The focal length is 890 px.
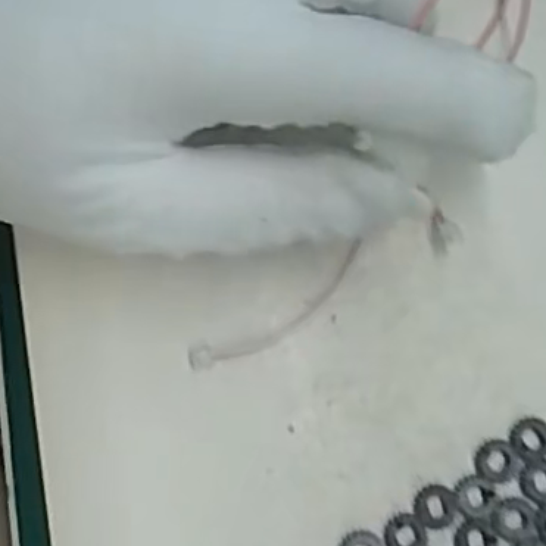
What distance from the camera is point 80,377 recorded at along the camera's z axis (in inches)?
8.61

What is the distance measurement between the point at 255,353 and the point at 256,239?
3.6 cm

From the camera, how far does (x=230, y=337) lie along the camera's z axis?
0.222 metres

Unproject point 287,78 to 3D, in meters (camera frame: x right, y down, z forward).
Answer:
(0.003, -0.040, 0.185)

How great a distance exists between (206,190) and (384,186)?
40 mm

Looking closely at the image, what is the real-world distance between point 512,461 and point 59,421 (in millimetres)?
111

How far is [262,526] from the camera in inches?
8.46

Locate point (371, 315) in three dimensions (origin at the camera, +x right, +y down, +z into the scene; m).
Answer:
(0.025, 0.011, 0.226)

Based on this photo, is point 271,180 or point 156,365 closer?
point 271,180

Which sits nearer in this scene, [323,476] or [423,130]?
[423,130]

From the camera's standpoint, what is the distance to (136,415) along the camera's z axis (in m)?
0.218

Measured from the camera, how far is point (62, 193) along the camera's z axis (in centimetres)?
18.7

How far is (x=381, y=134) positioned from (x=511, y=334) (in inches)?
2.58

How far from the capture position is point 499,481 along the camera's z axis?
22.0 centimetres

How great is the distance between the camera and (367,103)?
190mm

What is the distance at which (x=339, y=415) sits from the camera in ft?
0.723

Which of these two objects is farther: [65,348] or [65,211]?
[65,348]

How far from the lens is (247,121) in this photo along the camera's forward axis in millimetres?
189

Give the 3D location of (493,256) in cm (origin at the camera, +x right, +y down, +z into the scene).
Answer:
(5.6, -0.4, 23.0)

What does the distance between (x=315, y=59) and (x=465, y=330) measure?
0.082 meters
